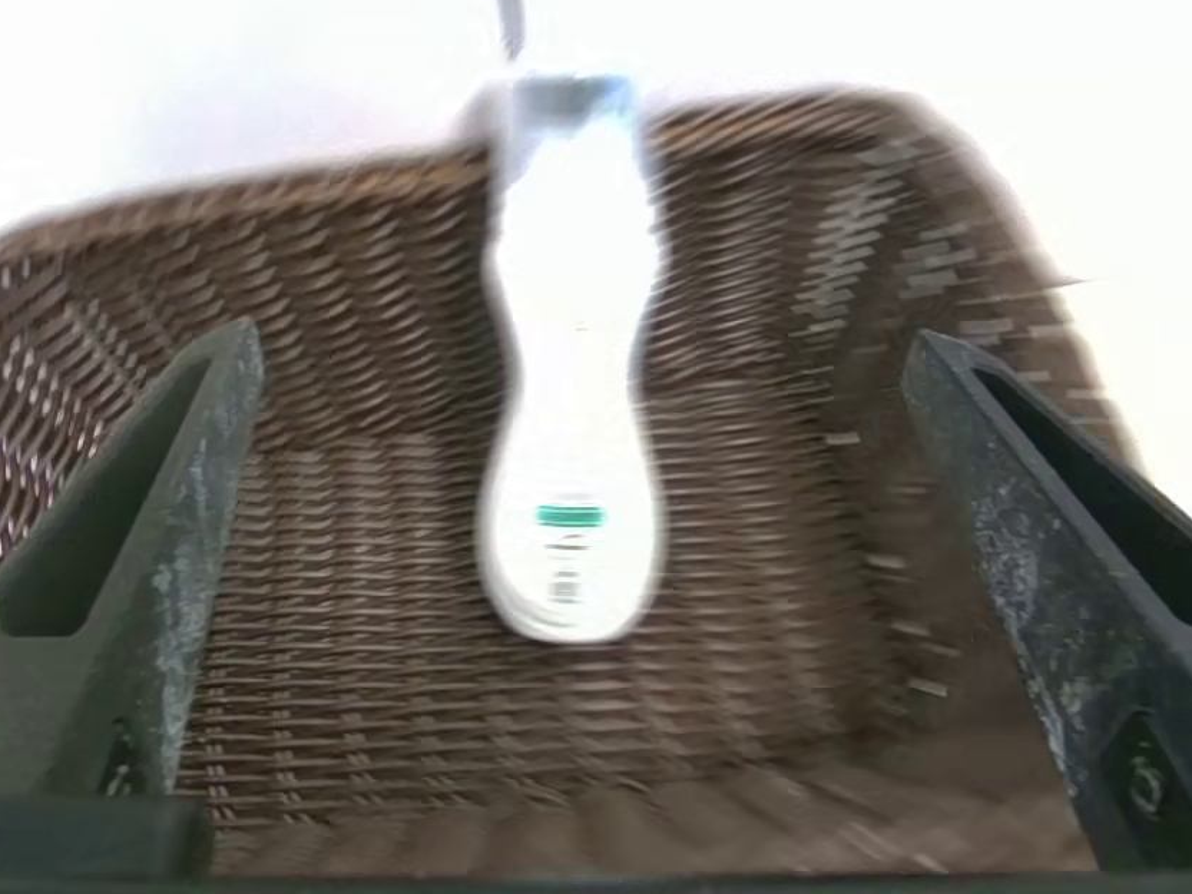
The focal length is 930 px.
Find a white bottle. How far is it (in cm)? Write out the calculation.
Location: (569, 434)
Endpoints: (561, 75), (582, 643)
Size in pixels = √((582 - 561)² + (643 - 75)²) = 568 px
Real size ≈ 14.6 cm
Depth = focal length · real size / size in pixels = 930 · 14.6 / 568 = 23.9 cm
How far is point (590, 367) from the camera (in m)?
0.233
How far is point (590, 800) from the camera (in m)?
0.251
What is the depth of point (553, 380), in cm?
23.4
